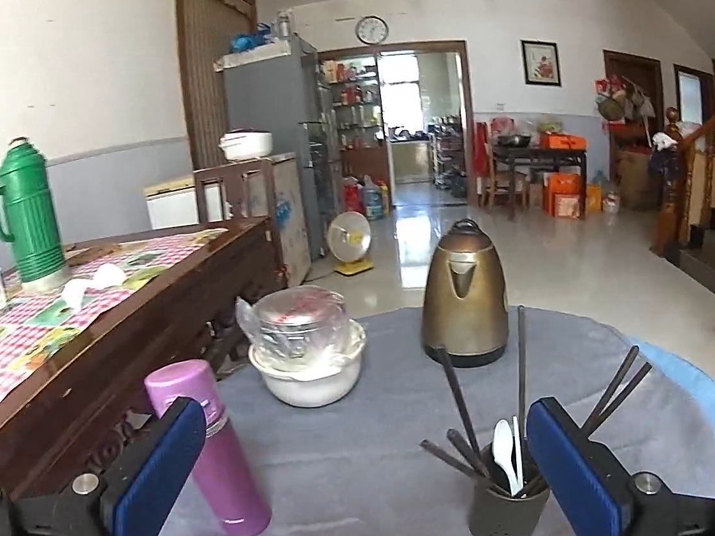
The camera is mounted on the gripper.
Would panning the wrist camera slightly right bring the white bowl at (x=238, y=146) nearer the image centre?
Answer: No.
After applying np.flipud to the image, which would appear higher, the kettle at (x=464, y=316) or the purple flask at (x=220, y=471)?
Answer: The purple flask.
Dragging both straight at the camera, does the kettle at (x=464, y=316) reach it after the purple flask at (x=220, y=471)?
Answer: Yes.
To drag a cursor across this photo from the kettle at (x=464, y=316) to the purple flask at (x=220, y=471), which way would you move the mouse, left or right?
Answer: Left.
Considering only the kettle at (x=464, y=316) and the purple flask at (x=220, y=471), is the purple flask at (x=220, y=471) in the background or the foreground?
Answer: The foreground.
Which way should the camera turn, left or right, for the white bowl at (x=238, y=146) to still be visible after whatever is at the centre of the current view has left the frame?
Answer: Left.
